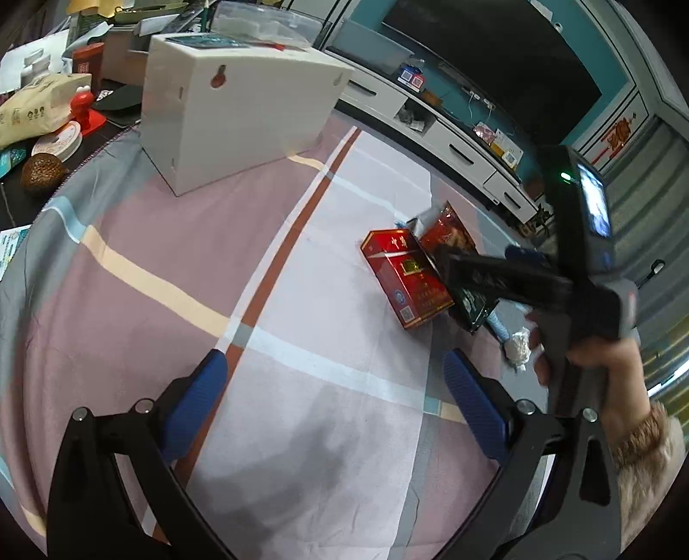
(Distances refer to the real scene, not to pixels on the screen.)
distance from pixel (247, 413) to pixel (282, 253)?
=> 11.9cm
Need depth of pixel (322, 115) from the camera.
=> 25.0cm
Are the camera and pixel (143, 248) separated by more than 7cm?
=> yes
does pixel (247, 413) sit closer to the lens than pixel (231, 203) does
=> yes
